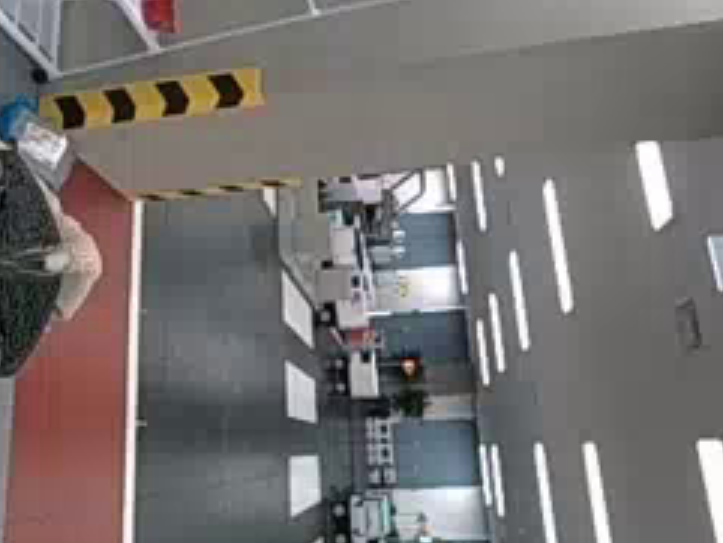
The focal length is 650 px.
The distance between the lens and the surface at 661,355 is 417.6 cm.
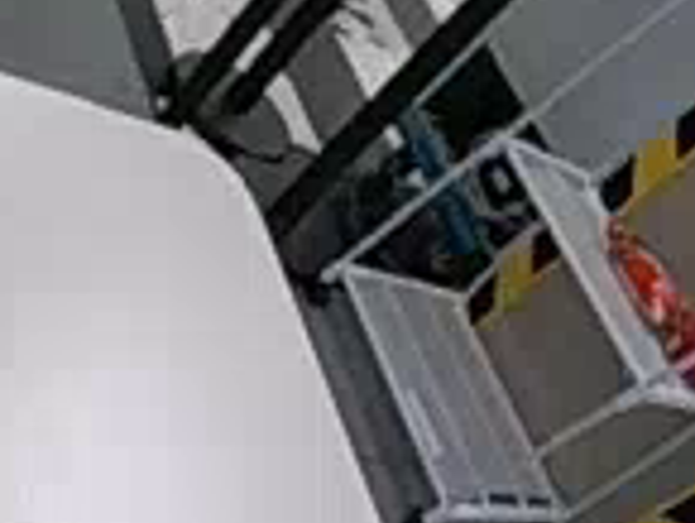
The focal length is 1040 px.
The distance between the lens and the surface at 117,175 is 43.0 cm.
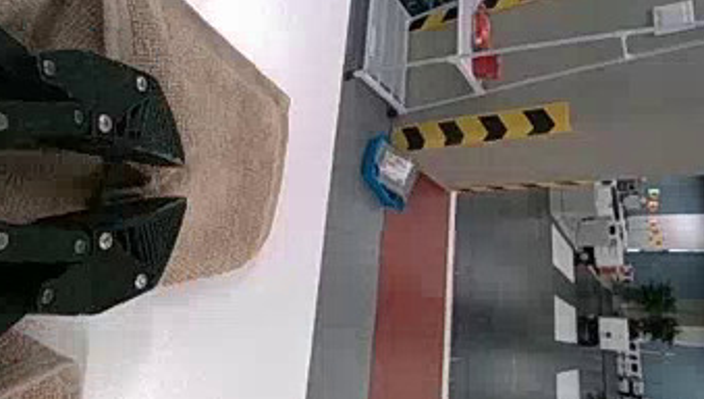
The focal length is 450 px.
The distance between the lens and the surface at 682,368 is 1143.7 cm.
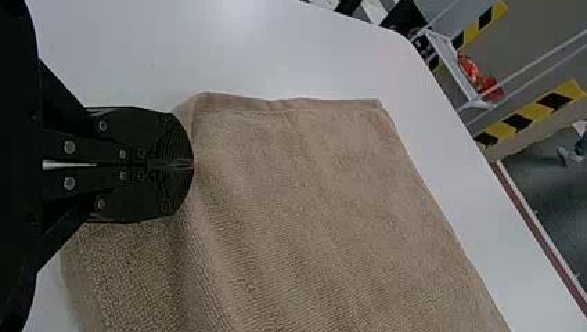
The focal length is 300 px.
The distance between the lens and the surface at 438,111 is 45.3 cm.
